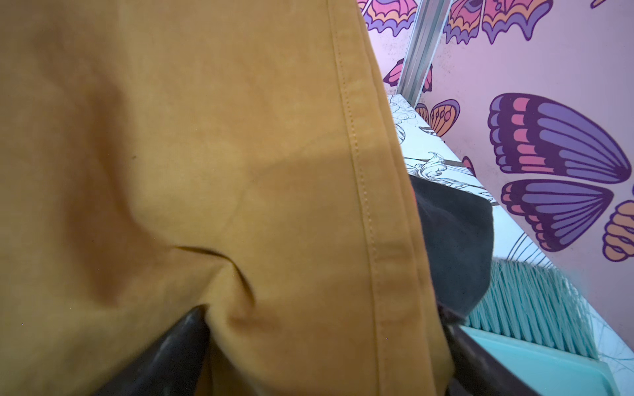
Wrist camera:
Input: Roughly how much farther back than the surface at 328,81 is the surface at 544,257 in mm?
Output: 121 mm
Input: Roughly how much farther back than the surface at 66,35 is the surface at 427,100 in mm?
Output: 324 mm
Input: Roughly how much farther back than the surface at 303,36 is the surface at 547,15 in mm?
Output: 133 mm
Input: distance camera the surface at 449,135
(in mm)
Output: 373 mm
